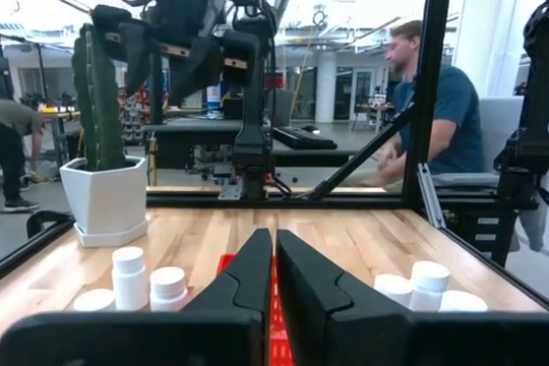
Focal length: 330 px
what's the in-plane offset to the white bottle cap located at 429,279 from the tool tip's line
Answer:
Right by 0.147 m and down by 0.114 m.
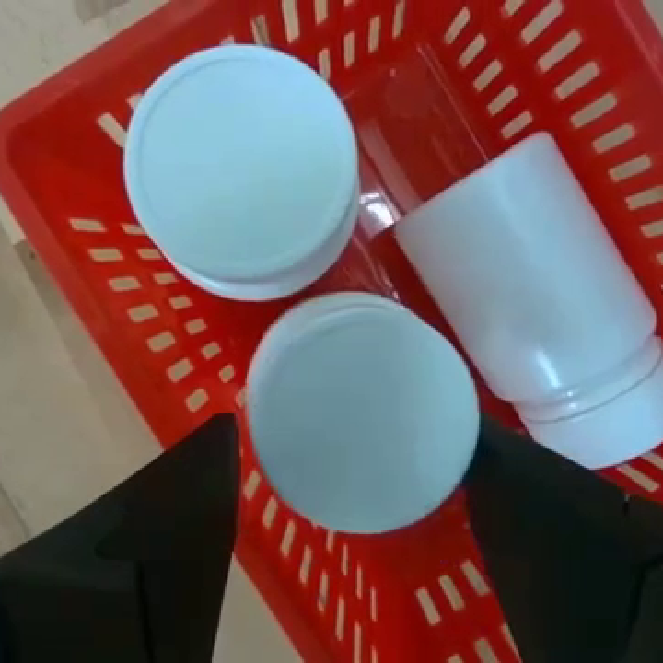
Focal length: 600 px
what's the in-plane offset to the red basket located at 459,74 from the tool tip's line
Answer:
Right by 0.032 m and up by 0.067 m.
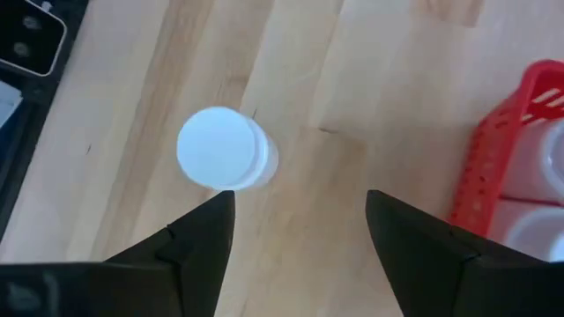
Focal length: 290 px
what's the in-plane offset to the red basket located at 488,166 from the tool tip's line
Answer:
Right by 0.089 m and up by 0.003 m.
